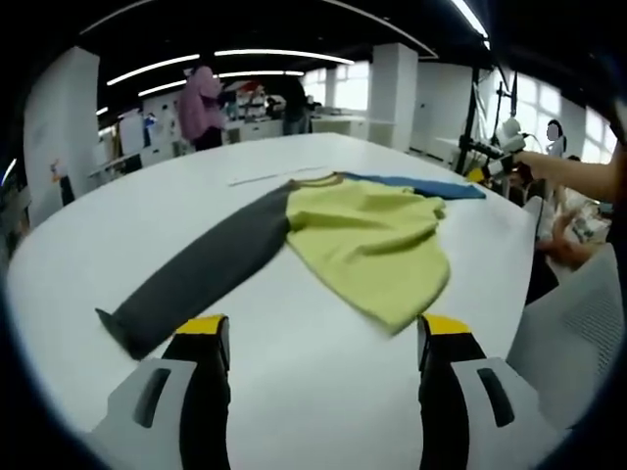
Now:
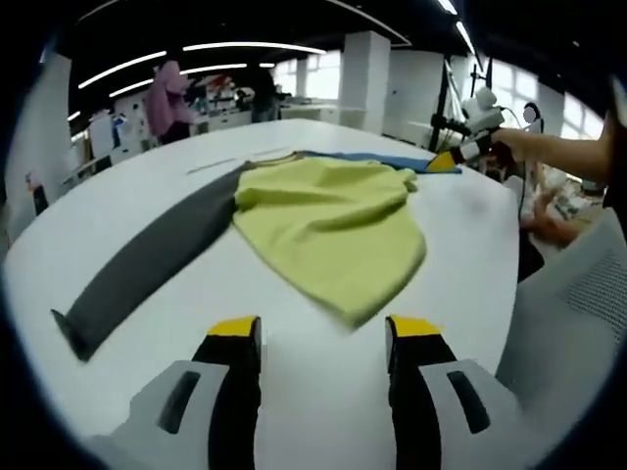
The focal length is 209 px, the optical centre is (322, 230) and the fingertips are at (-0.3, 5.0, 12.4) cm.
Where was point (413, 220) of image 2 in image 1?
[441, 249]
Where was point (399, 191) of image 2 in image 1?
[430, 220]
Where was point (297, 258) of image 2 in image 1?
[347, 277]
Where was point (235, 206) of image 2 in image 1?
[289, 226]
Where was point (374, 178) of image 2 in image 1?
[409, 207]
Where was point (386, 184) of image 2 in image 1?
[419, 213]
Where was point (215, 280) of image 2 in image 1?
[277, 292]
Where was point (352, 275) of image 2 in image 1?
[392, 293]
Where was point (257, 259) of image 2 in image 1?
[311, 276]
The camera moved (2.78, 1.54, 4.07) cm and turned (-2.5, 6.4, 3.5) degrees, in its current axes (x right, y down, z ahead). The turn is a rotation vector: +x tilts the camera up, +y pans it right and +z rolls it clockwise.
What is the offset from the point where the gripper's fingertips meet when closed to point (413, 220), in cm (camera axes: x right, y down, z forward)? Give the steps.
In image 1: (441, 249)
Lens distortion: too large to triangulate
Depth by eye ~ 24.7 cm
Right of the camera ~ 11.6 cm
Down from the camera ~ -1.2 cm
Offset = (right, down, depth) - fingertips = (11.6, -1.2, 24.7) - (-0.3, 5.0, 12.4) = (11.9, -6.2, 12.3) cm
If I closed now, would that point be between the fingertips? no
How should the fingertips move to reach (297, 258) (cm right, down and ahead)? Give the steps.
In image 1: (347, 277)
Lens distortion: small
Corrected for the turn = (347, 277) rotated by (2.5, -6.4, -3.5) degrees = (326, 266)
Shift in x = 326 - 297 = 29 px
Pixels from centre = 326 - 322 = 4 px
Depth = (focal length * move right - pixels from centre * move ahead) / shift = (209 * 2.78 - 4 * 4.07) / 29 = (581.02 - 16.28) / 29 = 564.74 / 29 = 19.5 cm
Right of the camera = (x - centre x) * depth / focal length = (297 - 322) * 19.5 / 209 = -2.3 cm
Down from the camera = (y - centre y) * depth / focal length = (258 - 230) * 19.5 / 209 = 2.6 cm
Offset = (right, down, depth) - fingertips = (-2.3, 2.6, 19.5) - (-0.3, 5.0, 12.4) = (-2.0, -2.4, 7.1) cm
If I closed now, would that point be between the fingertips? no
